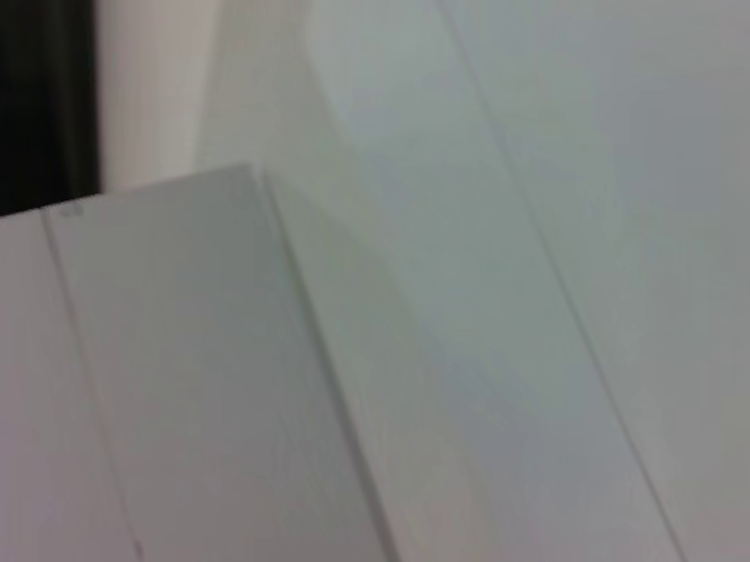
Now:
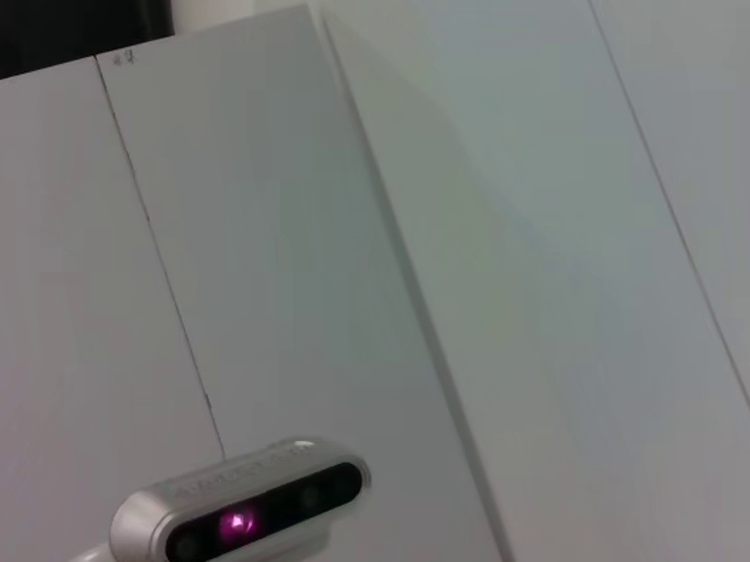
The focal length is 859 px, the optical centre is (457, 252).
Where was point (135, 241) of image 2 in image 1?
[73, 385]
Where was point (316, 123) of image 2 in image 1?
[255, 269]
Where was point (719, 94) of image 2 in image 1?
[615, 235]
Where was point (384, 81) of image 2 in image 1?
[323, 231]
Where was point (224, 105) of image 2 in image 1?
[166, 255]
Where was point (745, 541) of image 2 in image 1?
out of view
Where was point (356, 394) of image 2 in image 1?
[290, 534]
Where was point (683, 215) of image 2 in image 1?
[593, 335]
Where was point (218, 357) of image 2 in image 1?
[152, 501]
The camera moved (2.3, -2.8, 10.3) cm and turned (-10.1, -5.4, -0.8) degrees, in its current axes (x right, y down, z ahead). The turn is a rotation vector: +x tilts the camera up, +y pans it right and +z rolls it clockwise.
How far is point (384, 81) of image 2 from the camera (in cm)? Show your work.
Match in image 1: (323, 231)
Lens distortion: small
With the camera's turn undone = (323, 231) rotated by (10.1, 5.4, 0.8) degrees = (405, 77)
Parallax in x = 405 - 384 = 21 px
Pixels from centre = 405 - 457 = -52 px
Depth = (focal length * move right - pixels from centre * move ahead) / parallax = (859 * 2.3 - (-52) * 10.3) / 21 = (1975.7 - (-535.6)) / 21 = 2511.3 / 21 = 119.6 cm
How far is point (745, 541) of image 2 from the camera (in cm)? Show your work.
Match in image 1: out of view, so can't triangulate
Depth by eye ≈ 66.2 cm
